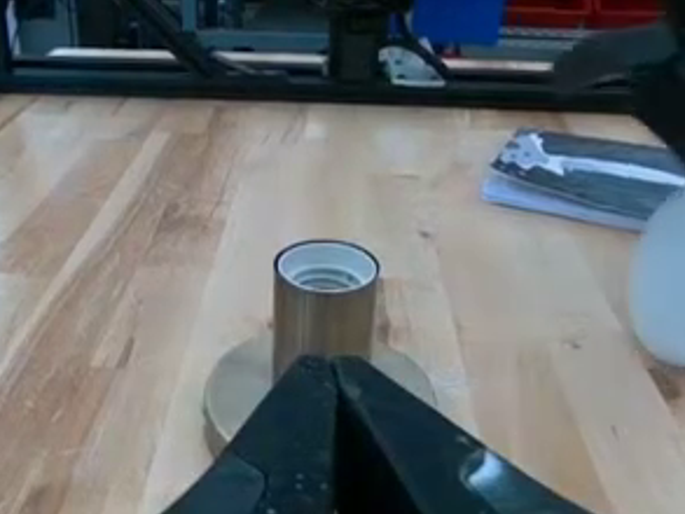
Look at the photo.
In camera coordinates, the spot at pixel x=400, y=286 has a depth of 43 centimeters.
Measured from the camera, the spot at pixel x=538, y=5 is 274 centimeters away.
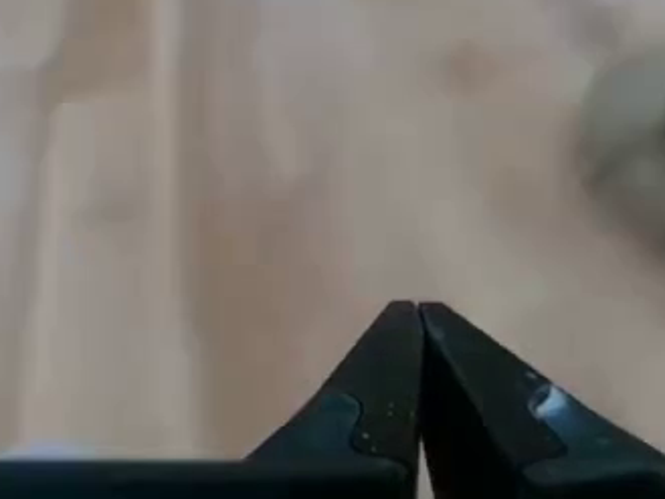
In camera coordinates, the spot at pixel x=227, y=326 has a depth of 20 centimeters.
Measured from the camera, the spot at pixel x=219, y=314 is 20 centimeters away.
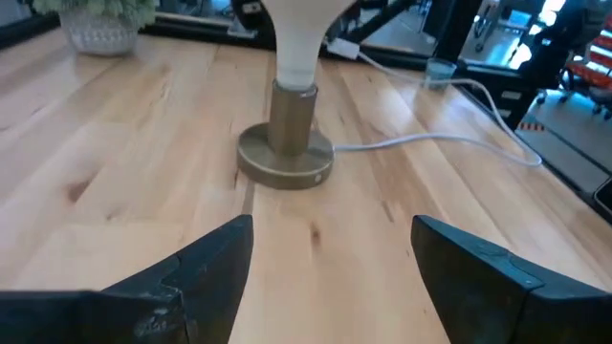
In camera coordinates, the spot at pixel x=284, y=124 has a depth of 28 centimeters.
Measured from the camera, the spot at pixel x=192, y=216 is 24 centimeters away.
